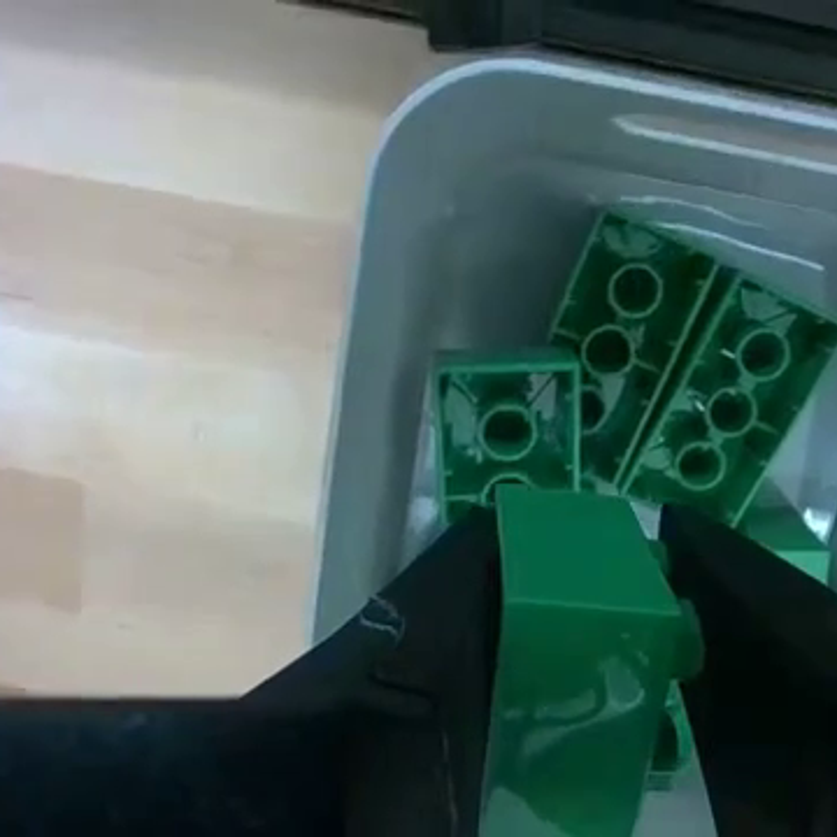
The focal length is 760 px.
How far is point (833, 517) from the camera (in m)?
0.218
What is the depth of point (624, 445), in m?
0.195
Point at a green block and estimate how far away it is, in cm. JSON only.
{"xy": [510, 391], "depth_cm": 16.4}
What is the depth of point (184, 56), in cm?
19.8
